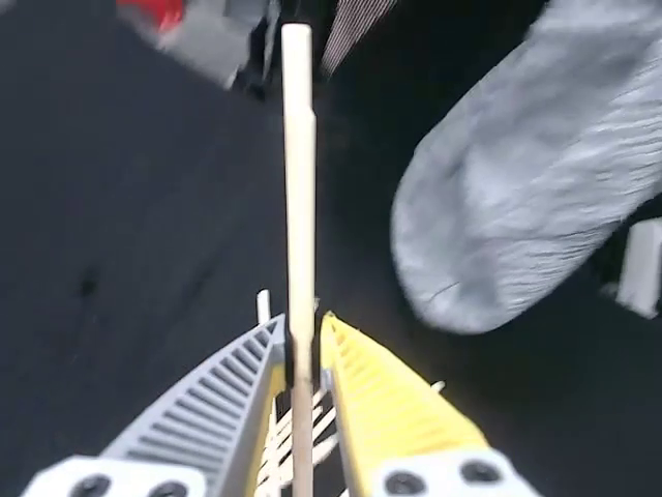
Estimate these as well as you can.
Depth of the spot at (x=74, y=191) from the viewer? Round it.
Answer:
Around 36 cm.
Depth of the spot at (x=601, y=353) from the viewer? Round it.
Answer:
Around 40 cm.
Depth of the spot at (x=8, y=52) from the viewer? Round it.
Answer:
Around 40 cm.
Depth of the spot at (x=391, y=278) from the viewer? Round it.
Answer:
Around 39 cm.
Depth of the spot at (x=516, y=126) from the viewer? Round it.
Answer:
Around 29 cm.
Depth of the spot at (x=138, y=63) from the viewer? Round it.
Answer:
Around 42 cm.
